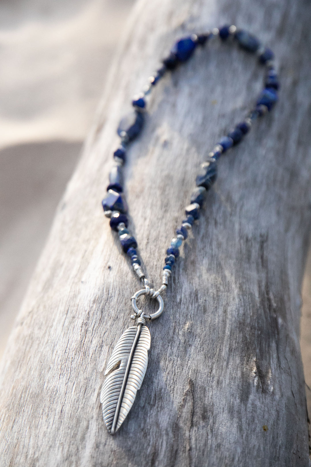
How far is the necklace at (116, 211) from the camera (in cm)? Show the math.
Endpoints: (273, 53), (103, 416)
Real size ≈ 25.2 cm
Size in pixels = √((273 − 103)² + (416 − 53)²) = 401 px
Focal length ≈ 1030 px
Distance = focal length × real size / size in pixels = 1030 × 25.2 / 401 = 64.7 cm
